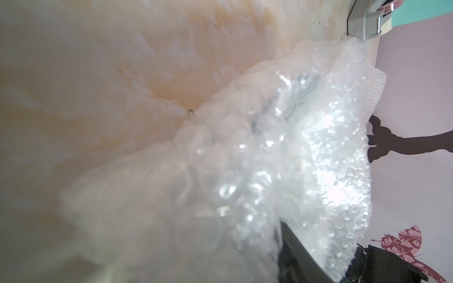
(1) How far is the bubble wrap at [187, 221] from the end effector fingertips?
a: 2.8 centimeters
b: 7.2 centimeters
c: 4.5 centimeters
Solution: c
